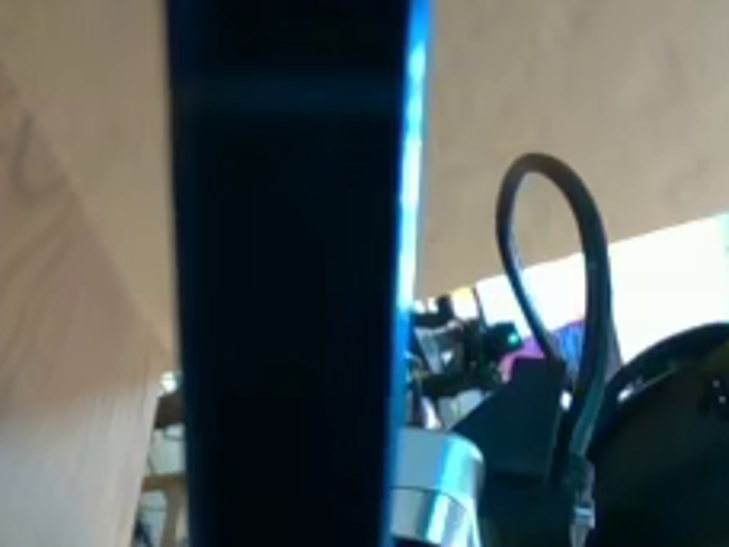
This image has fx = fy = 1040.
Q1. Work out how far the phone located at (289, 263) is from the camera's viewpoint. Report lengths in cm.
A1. 5.2 cm

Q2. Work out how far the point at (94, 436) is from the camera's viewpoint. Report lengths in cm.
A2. 78.5 cm

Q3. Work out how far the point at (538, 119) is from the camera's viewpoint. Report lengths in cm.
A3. 84.6 cm

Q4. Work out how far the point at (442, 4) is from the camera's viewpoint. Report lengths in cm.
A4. 79.7 cm

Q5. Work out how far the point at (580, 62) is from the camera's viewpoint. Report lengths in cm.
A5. 82.0 cm

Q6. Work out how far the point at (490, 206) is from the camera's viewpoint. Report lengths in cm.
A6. 88.6 cm

